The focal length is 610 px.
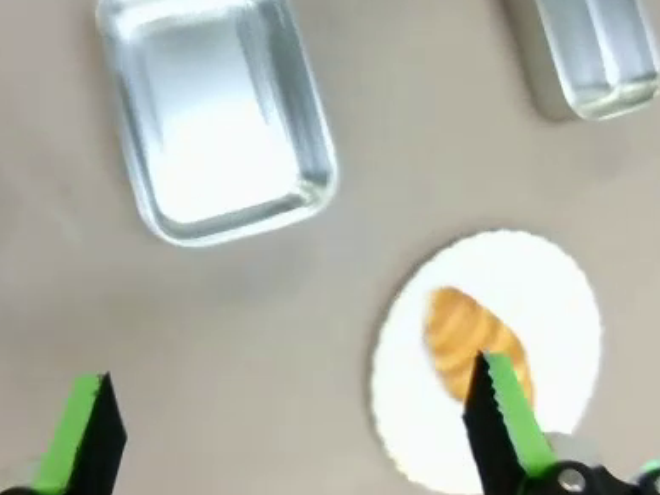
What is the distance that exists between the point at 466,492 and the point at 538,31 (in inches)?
15.57

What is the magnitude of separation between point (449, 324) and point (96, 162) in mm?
293

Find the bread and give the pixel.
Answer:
[475, 344]

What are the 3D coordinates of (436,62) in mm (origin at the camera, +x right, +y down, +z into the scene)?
(90, -152, 490)

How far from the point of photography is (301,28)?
17.63 inches

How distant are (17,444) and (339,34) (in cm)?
39.5

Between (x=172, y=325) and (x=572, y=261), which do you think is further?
(x=572, y=261)

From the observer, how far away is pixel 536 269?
513 millimetres

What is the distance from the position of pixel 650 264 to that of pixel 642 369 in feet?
0.353

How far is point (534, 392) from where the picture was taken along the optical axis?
0.521m

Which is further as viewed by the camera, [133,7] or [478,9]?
[478,9]

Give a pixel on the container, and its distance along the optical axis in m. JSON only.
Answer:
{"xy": [213, 97], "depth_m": 0.431}

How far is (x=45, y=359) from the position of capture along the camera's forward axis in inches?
15.69

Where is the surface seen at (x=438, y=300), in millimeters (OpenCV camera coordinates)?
(86, 41, 478)

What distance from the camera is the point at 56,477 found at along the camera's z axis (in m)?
0.098

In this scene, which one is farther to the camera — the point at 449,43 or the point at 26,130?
the point at 449,43

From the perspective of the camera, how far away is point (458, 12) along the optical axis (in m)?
0.496

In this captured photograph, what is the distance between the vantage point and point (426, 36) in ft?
1.595

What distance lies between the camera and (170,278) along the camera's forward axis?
426 millimetres
